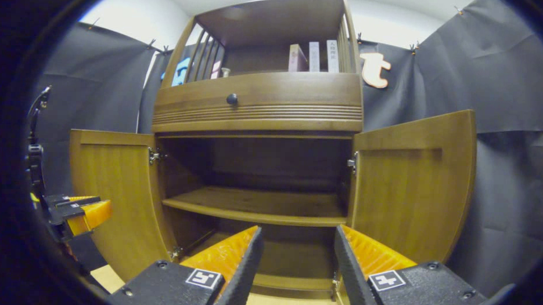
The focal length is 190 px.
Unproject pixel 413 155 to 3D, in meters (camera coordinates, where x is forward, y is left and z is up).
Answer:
(0.157, -0.150, -0.002)

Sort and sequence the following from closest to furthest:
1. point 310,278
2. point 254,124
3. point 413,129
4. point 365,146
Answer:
1. point 413,129
2. point 365,146
3. point 254,124
4. point 310,278

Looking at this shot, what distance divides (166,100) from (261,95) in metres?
0.274

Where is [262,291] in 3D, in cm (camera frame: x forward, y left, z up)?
(48.4, 5.8, -55.5)

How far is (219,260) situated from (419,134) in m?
0.214

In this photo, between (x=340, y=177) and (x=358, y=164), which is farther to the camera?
(x=340, y=177)

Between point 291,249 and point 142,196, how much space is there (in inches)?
23.00

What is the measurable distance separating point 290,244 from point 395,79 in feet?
3.875

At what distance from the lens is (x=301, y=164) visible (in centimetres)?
64.2

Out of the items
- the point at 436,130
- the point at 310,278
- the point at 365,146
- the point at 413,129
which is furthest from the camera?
the point at 310,278

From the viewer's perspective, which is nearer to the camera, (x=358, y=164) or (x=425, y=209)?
(x=425, y=209)

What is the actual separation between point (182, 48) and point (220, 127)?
0.398 m

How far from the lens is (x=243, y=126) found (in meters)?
0.377

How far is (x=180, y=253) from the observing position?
49.4 cm

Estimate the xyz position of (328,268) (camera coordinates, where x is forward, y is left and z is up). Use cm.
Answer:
(50.8, -18.0, -46.1)

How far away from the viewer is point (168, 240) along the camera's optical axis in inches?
18.21

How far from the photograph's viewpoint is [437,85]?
65.2 centimetres

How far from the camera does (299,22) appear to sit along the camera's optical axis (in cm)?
57.3

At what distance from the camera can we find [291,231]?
0.722m

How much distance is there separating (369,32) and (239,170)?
1344mm

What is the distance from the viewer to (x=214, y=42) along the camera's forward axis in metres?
0.680

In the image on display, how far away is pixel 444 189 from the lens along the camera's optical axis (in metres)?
0.103

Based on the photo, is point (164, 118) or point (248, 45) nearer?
point (164, 118)
